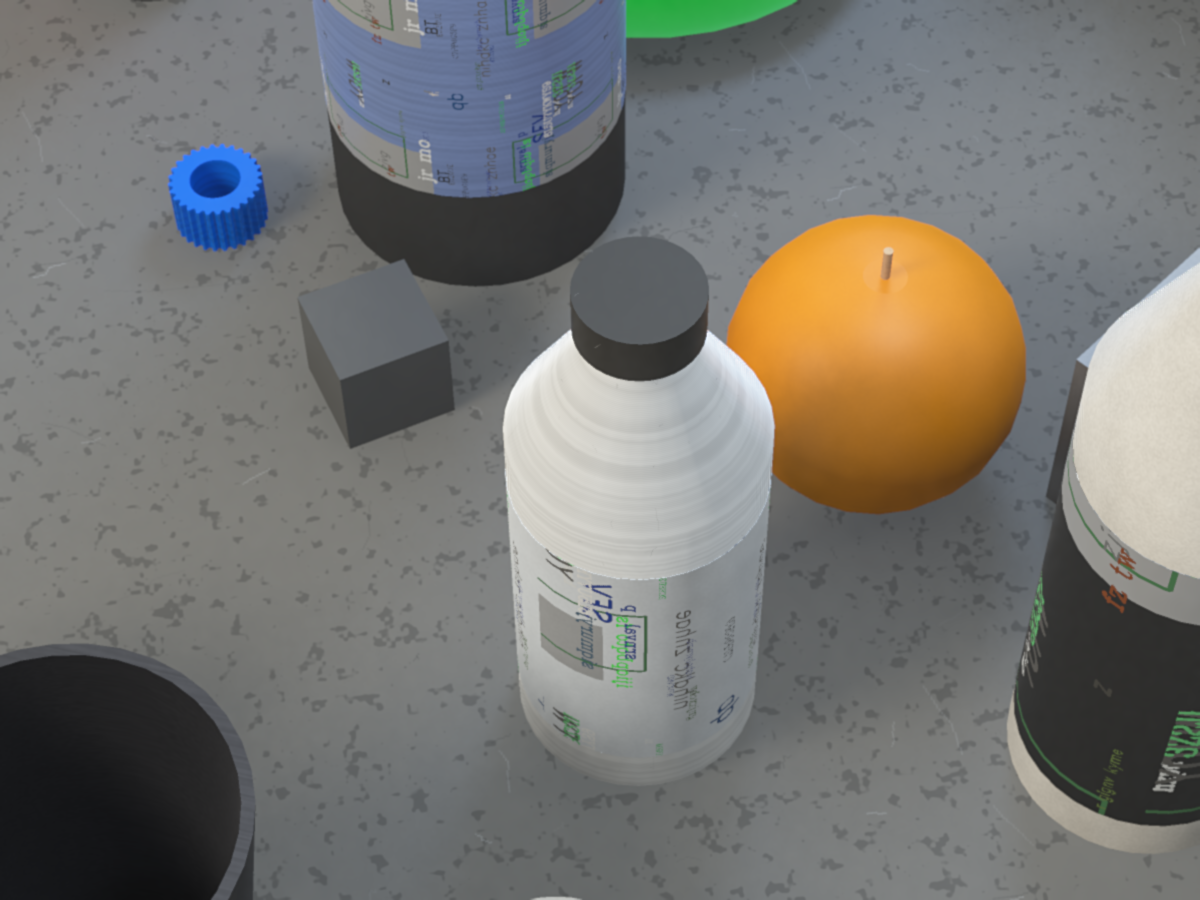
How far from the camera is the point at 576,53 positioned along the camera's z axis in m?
0.718

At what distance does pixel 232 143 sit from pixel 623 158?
0.405ft

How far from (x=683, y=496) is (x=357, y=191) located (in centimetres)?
22.2

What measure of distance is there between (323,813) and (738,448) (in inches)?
6.43

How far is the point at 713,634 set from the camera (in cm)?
63.2

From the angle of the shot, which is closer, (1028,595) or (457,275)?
(1028,595)

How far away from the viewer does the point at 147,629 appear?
711mm

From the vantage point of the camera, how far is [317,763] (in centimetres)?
68.6

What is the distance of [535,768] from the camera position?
685mm

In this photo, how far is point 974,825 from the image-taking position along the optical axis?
67.4 cm

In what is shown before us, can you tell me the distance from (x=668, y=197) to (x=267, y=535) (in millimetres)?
167

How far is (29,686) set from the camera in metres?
0.590

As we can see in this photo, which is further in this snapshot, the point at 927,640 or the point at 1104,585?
the point at 927,640

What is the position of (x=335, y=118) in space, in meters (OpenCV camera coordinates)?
(-0.076, -0.095, 0.757)

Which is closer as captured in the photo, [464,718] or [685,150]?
[464,718]

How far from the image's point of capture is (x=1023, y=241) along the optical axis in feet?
2.586

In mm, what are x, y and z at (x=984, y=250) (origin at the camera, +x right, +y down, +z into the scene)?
(115, -60, 786)

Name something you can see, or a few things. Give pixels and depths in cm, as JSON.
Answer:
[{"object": "gear", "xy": [218, 197], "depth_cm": 80.1}, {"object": "cube", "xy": [377, 353], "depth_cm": 72.5}]
